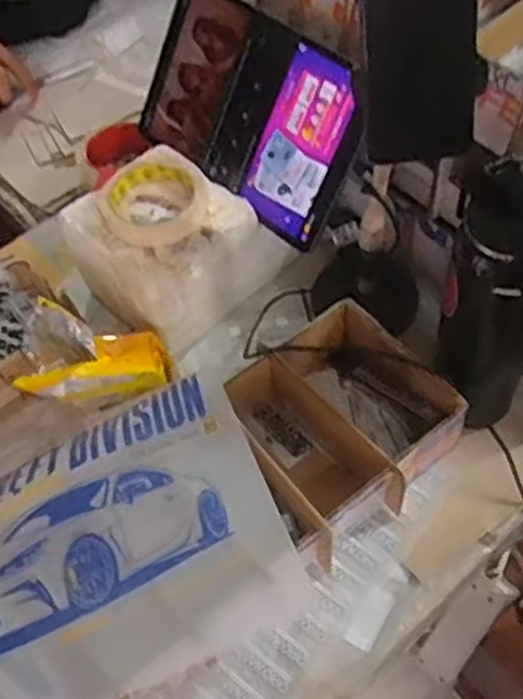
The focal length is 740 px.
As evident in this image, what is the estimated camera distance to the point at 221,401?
24.43 inches

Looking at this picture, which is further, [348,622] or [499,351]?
[499,351]

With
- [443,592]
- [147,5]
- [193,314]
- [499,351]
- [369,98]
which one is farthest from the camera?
[147,5]

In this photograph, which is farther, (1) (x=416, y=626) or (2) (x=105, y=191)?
(2) (x=105, y=191)

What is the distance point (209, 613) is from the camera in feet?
1.744

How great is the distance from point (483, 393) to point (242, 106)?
352 millimetres

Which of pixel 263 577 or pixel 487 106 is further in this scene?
pixel 487 106

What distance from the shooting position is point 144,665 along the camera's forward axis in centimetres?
51.4

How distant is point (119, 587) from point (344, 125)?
0.421 m

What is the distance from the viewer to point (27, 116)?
3.369 feet

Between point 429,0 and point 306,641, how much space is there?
0.472 metres

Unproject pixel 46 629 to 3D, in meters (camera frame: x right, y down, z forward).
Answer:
(-0.154, 0.200, 0.527)

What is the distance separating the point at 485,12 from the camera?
74.1 cm

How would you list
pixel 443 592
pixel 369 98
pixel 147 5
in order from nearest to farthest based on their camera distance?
pixel 369 98
pixel 443 592
pixel 147 5

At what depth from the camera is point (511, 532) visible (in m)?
0.625

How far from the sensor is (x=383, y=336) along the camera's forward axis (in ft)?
2.163

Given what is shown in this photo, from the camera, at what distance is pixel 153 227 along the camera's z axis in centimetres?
70.1

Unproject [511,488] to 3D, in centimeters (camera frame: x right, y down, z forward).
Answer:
(21.5, 11.9, 62.6)

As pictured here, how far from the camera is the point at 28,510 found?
0.572 m

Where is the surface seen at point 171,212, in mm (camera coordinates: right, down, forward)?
(-84, -127, 708)

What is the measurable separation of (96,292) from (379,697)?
0.620 meters

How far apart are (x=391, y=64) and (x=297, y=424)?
318 millimetres

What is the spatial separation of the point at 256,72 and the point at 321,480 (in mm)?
381
